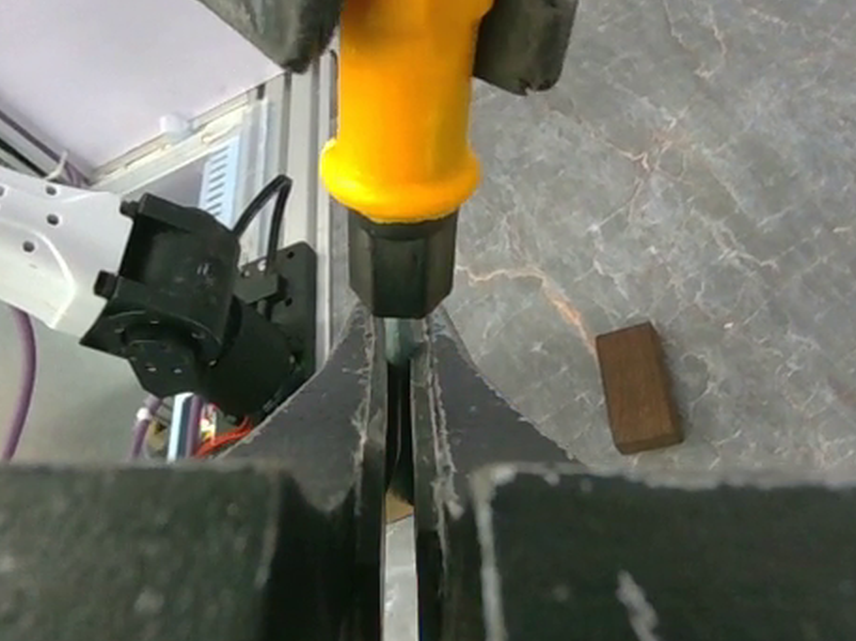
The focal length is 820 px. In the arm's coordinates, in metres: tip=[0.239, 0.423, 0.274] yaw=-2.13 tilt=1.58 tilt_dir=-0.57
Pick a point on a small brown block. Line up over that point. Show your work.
Small brown block: pixel (646, 418)
Going straight down, the gripper lands at: (701, 631)
Offset right in the picture ≈ -0.001 m
Offset up in the picture ≈ 0.089 m
Picture right, in the arm's axes = (cos(yaw), sin(yaw)) = (cos(-2.13), sin(-2.13)) = (-0.531, -0.848)
Picture up, in the arm's axes = (-sin(yaw), cos(yaw)) = (0.848, -0.531)
Move = offset right · picture right + offset up · picture up = -0.001 · (-0.531, -0.848) + 0.089 · (0.848, -0.531) = (0.076, -0.046) m
Target = tip + move = (0.239, 0.423) + (0.076, -0.046) = (0.315, 0.377) m
Distance to move = √(0.076² + (-0.046)²) = 0.089 m
Lined up before the move (within 0.02 m)? 0.089 ≥ 0.02, so no
